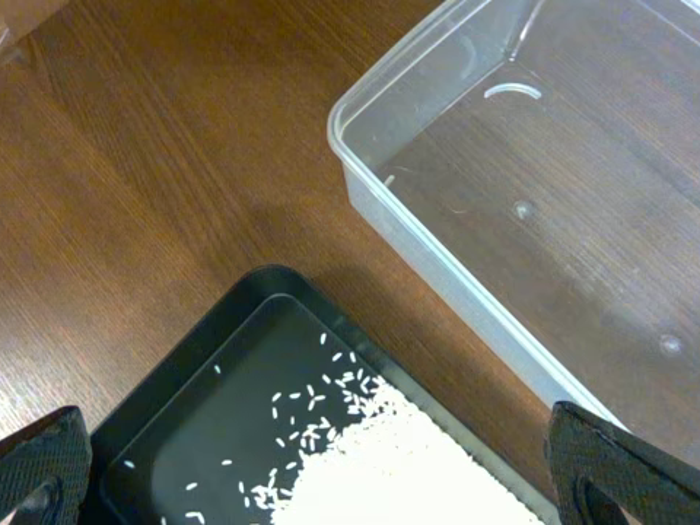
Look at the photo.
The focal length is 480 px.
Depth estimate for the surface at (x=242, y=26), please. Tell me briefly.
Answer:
35.6 centimetres.
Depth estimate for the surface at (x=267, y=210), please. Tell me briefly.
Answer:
32.0 centimetres.
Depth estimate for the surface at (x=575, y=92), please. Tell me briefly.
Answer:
33.3 centimetres.
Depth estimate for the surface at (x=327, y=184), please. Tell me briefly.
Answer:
32.5 centimetres.
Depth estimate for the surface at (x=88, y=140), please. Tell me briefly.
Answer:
33.1 centimetres.
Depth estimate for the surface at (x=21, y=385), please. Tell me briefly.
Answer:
28.9 centimetres.
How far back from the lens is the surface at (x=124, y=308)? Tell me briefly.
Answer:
It's about 30.2 centimetres away.
